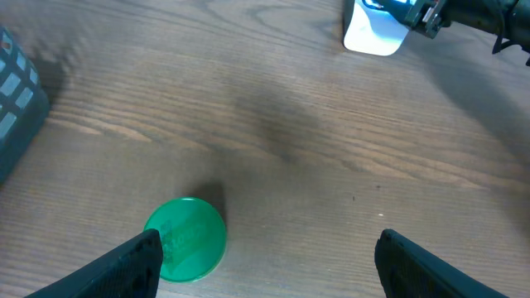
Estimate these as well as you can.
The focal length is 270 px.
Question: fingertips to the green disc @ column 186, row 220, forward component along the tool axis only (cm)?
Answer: 9.5 cm.

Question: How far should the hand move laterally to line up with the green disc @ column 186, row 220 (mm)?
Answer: Best guess: 63 mm left.

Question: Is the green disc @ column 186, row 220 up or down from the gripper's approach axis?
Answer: You'd move down.

